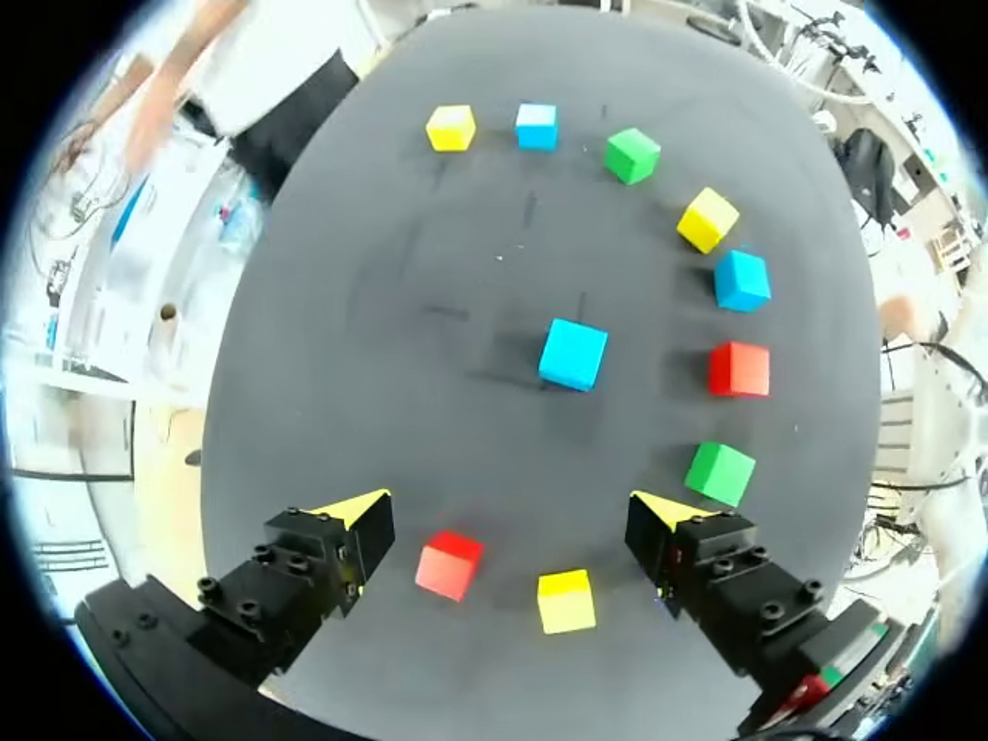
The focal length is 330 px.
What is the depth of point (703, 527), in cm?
6.3
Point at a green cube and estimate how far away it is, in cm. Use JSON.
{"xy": [721, 470], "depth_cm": 14.8}
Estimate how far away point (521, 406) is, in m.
0.198
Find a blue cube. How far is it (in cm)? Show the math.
Location: (575, 346)
Edge pixels: (545, 347), (599, 362)
Size in pixels = sqrt((599 - 545)^2 + (362 - 347)^2) = 56 px
True size ≈ 2.9 cm
Distance = focal length * true size / size in pixels = 330 * 2.9 / 56 = 17.1 cm
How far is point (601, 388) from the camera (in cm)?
19.3
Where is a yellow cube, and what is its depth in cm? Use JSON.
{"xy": [707, 219], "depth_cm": 16.7}
